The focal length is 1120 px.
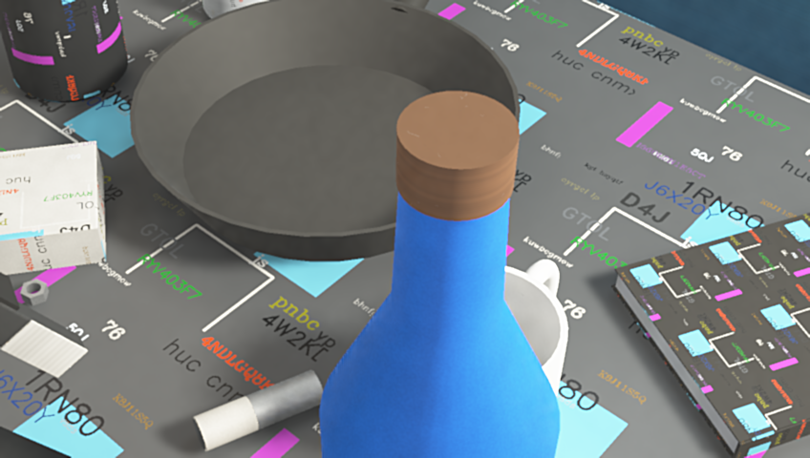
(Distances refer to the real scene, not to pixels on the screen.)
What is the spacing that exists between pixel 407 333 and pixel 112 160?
1.494 ft

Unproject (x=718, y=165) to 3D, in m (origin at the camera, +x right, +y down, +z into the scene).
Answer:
(0.203, -0.041, 0.725)

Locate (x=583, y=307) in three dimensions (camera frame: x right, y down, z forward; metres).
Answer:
(0.101, 0.045, 0.635)

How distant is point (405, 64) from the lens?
2.550 ft

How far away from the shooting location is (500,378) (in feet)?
1.039

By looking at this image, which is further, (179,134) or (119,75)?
(119,75)

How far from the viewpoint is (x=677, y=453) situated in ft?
1.855

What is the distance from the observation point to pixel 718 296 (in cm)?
62.2

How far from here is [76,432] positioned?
568 millimetres

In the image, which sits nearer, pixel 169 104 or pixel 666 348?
pixel 666 348

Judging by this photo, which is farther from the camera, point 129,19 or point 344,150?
point 129,19

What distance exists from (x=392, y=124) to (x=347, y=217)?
0.305ft

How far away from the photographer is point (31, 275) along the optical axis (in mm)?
646

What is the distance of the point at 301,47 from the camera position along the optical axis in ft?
2.569

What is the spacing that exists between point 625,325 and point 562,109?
194mm

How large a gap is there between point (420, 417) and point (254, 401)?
26.1cm

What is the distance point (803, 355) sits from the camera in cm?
59.3
